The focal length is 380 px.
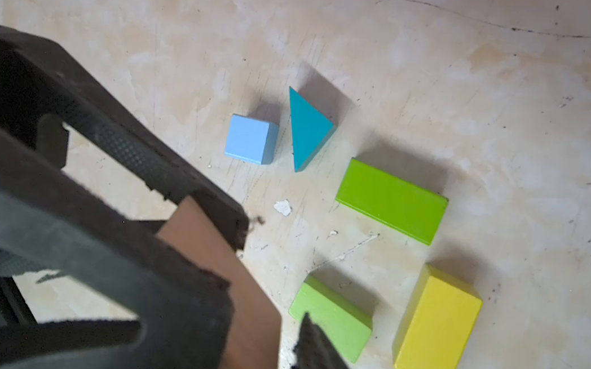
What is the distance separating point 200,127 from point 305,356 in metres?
0.250

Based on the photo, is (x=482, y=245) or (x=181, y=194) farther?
(x=482, y=245)

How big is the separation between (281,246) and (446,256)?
4.41 inches

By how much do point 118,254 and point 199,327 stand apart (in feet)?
0.063

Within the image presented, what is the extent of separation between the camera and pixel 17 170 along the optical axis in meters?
0.054

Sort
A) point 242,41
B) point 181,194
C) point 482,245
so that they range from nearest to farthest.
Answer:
point 181,194
point 482,245
point 242,41

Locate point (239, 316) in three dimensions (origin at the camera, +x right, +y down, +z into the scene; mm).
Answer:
(-13, 27, 87)

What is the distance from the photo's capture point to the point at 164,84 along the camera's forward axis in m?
0.319

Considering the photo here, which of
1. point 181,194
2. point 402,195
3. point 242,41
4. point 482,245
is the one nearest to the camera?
point 181,194

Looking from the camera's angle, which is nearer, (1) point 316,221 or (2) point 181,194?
(2) point 181,194

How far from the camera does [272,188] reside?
30.4 centimetres

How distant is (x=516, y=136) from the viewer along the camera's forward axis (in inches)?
10.74

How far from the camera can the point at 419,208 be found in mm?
256

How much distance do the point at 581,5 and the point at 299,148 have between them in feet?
0.628

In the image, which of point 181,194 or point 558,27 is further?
point 558,27

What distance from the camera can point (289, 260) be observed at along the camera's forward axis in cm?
30.3

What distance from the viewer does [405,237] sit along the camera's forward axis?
0.943 ft

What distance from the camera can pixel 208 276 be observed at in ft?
0.235

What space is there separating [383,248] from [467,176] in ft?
0.234

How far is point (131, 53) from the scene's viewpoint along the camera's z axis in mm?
324

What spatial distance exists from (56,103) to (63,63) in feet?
0.040

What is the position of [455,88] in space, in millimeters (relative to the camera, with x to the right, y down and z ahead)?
(105, -62, 278)

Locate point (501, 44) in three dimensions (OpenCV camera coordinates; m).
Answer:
(0.132, -0.088, 0.272)
